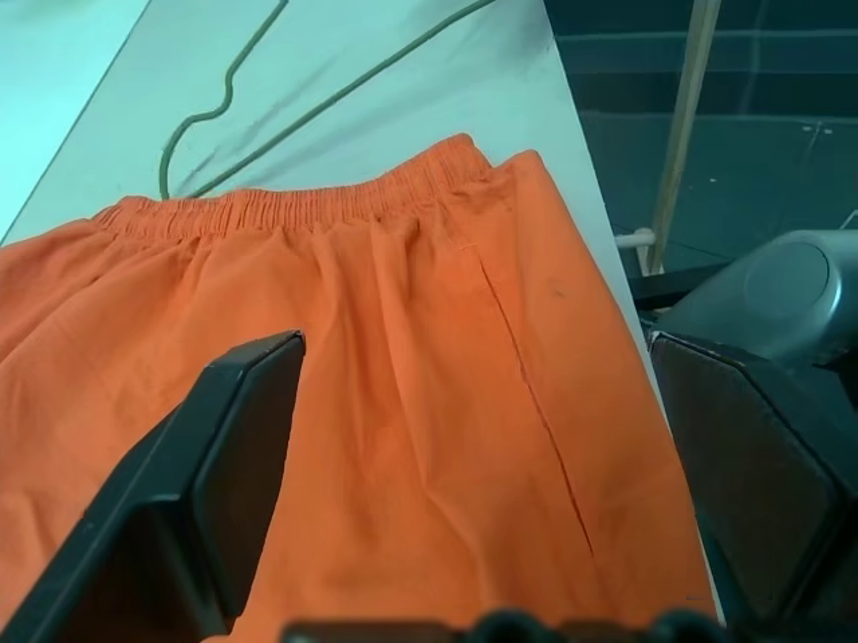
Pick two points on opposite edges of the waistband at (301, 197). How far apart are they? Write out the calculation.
Real span ≈ 21.0 cm
Endpoints: (117, 232), (487, 163)
Span in pixels = √((487 - 117)² + (232 - 163)²) = 376 px
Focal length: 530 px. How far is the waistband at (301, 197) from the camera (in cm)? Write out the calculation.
Distance from the camera = focal length × real span / span in pixels = 530 × 21.0 / 376 = 29.6 cm
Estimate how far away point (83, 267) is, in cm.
28.5
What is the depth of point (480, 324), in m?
0.214
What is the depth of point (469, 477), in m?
0.182
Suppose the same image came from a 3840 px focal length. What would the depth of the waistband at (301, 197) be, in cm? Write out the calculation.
Distance from the camera = focal length × real span / span in pixels = 3840 × 21.0 / 376 = 214.5 cm
